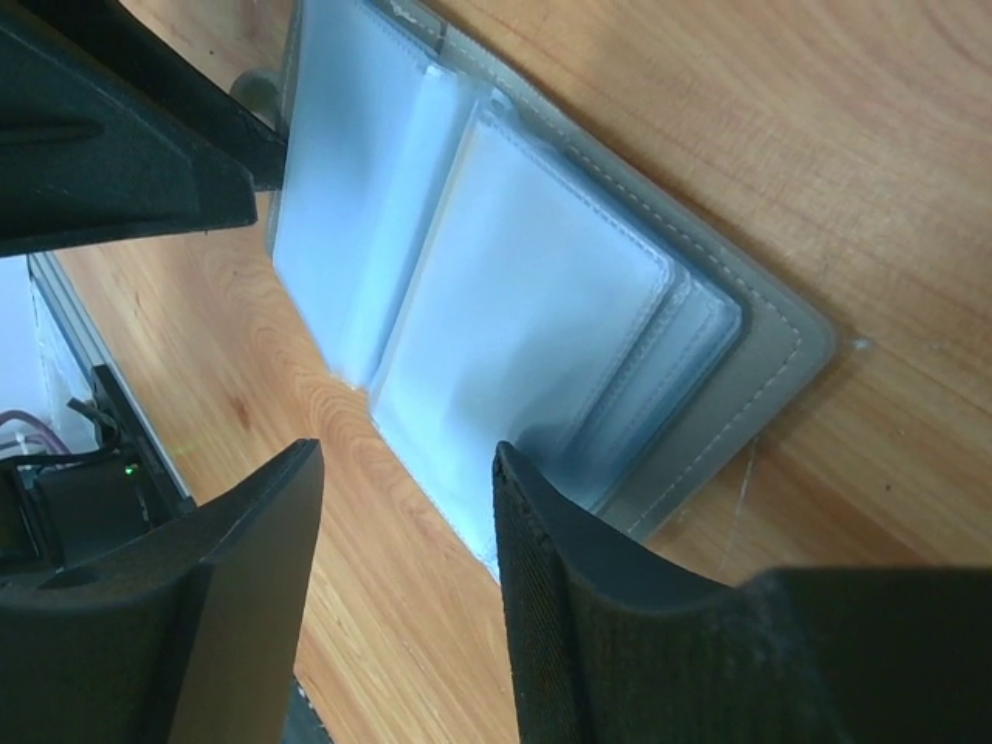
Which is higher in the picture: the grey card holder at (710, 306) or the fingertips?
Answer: the grey card holder at (710, 306)
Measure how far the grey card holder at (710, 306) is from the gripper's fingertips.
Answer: 7.3 cm
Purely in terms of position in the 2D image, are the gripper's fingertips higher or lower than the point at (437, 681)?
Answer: higher
